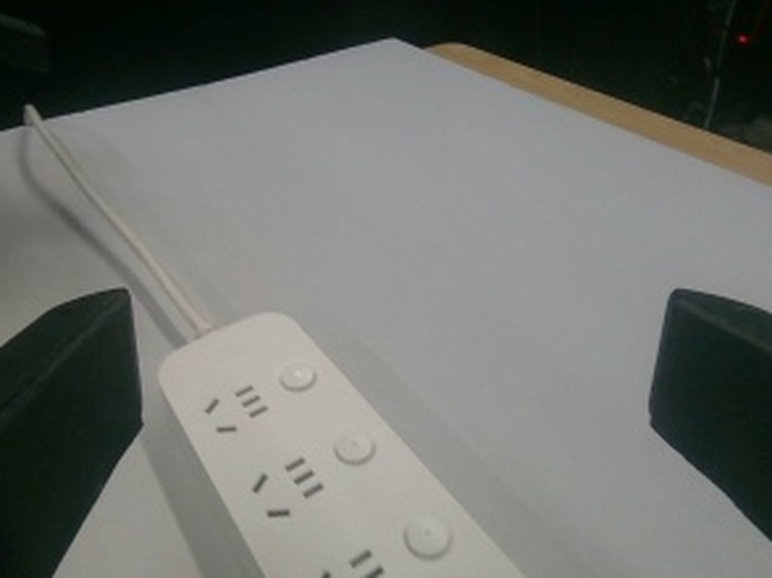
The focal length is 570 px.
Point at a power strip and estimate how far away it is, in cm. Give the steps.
Location: (347, 518)
Edge pixels: (255, 560), (395, 434)
Apparent size = √((395 - 255)² + (560 - 434)²) = 188 px
Real size ≈ 6.8 cm
Distance = focal length × real size / apparent size = 570 × 6.8 / 188 = 20.6 cm
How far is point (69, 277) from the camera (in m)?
0.352
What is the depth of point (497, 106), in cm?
54.2
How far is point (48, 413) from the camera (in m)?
0.067
